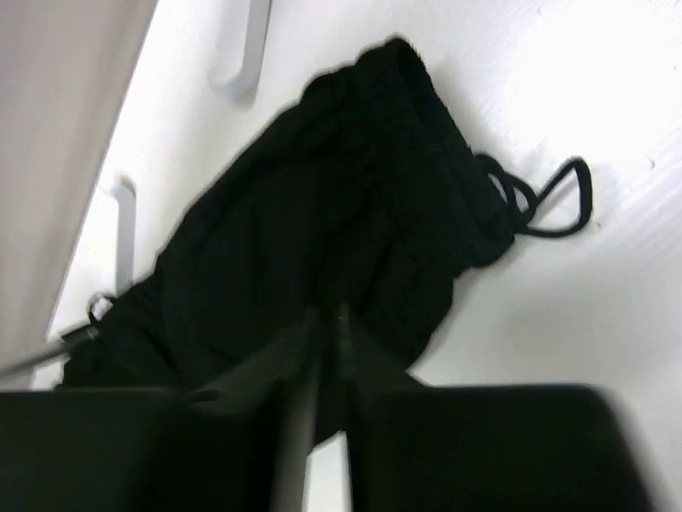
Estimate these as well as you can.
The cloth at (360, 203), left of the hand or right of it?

Right

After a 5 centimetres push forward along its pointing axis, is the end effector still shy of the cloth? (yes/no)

Yes

